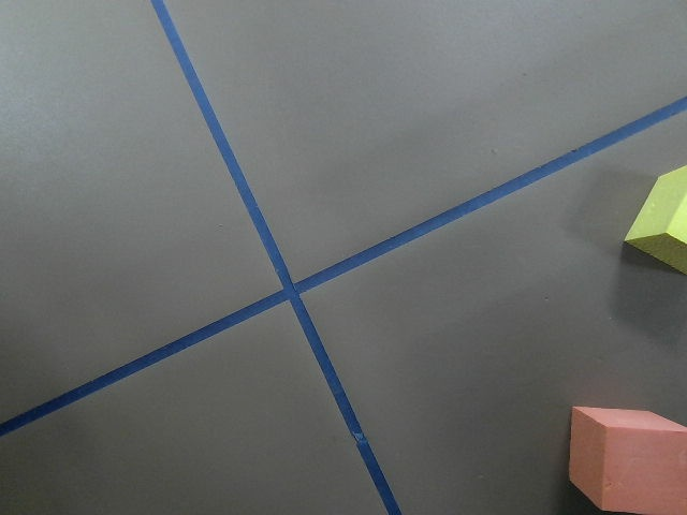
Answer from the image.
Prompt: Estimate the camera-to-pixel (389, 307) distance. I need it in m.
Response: About 0.420 m.

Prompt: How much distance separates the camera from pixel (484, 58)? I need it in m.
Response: Depth: 0.426 m.

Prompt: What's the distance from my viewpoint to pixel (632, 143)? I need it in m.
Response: The depth is 0.414 m.

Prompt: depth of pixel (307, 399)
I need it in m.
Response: Looks like 0.419 m.

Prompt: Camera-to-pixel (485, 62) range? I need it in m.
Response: It's roughly 0.425 m from the lens.

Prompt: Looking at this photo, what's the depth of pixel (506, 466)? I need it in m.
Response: Pixel (506, 466) sits about 0.407 m away.

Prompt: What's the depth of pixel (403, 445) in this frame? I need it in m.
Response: Close to 0.413 m.

